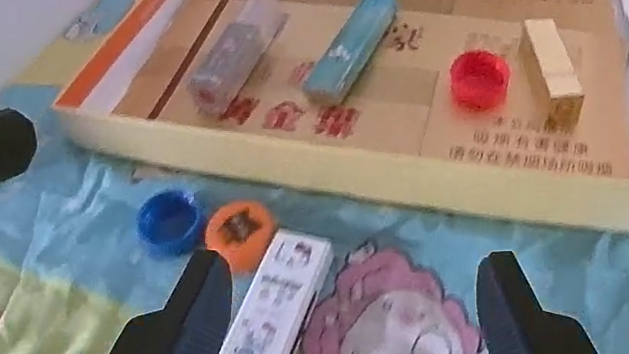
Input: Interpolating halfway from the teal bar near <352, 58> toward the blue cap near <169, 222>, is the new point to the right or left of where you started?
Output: Left
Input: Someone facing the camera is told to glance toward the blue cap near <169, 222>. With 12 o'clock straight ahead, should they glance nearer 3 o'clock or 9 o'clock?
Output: 3 o'clock
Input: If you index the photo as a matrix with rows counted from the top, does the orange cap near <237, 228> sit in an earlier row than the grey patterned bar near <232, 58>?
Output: No
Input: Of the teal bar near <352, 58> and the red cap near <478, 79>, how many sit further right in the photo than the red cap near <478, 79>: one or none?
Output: None
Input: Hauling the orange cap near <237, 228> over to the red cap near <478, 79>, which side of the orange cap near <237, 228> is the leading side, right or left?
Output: Right
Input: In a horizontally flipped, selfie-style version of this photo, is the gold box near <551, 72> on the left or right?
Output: Left
